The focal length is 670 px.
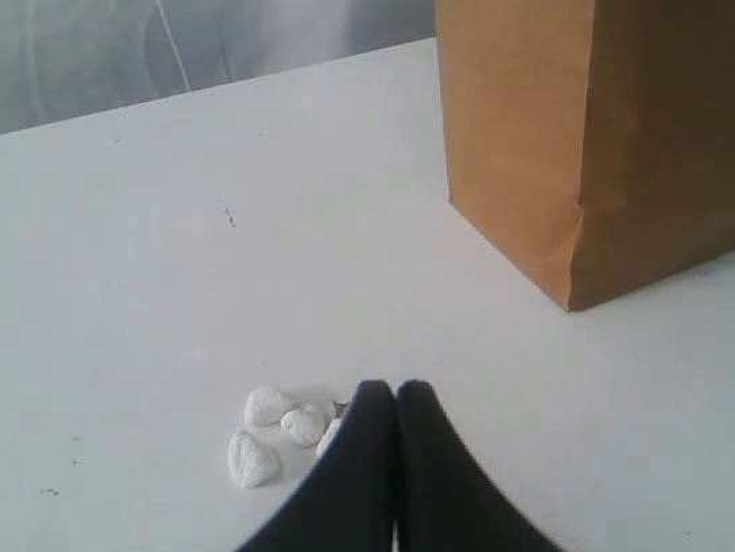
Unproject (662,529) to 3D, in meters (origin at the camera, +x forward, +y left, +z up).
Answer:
(0.260, -0.113, -0.097)

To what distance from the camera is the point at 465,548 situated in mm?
70

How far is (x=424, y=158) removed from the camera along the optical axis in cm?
52.6

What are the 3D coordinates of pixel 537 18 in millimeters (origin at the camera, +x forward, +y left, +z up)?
(301, -78, 118)

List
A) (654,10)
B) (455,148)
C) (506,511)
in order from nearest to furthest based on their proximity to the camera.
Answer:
1. (506,511)
2. (654,10)
3. (455,148)

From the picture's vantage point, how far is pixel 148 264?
0.446 m

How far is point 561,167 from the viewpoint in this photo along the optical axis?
32.2cm

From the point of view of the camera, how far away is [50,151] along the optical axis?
24.00 inches

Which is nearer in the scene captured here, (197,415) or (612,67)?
(612,67)

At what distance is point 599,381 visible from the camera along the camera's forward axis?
323 mm

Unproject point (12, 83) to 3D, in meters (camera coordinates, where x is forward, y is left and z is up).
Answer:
(0.707, 0.368, 0.200)

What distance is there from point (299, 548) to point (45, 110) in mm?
765

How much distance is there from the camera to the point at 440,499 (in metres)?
0.080

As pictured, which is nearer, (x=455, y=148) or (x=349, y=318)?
(x=349, y=318)

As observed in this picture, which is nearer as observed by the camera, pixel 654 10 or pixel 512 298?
pixel 654 10

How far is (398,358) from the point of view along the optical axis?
350 mm

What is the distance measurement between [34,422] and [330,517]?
31.5 centimetres

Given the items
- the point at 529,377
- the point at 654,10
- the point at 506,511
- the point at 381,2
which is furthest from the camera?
the point at 381,2

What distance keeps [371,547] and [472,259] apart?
0.351 metres

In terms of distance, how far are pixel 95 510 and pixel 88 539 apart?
0.013 metres

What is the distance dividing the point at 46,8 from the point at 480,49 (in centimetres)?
52.8

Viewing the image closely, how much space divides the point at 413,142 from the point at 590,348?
26.8 cm

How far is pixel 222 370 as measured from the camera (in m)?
0.358
